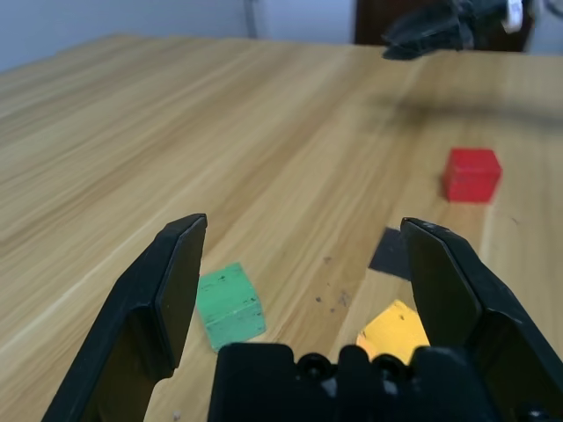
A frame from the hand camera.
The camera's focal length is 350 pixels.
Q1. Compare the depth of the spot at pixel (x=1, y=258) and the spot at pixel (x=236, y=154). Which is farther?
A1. the spot at pixel (x=236, y=154)

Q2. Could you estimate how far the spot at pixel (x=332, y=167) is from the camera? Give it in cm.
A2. 41.2cm

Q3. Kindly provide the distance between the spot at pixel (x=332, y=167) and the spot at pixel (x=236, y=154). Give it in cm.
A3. 13.1cm

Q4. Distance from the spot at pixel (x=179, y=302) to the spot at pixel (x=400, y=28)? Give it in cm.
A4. 41.2cm

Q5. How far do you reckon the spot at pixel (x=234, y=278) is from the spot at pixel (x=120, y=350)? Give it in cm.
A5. 17.6cm

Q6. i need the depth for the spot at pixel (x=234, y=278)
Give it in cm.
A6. 24.3cm

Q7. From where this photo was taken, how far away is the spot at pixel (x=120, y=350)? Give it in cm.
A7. 6.8cm

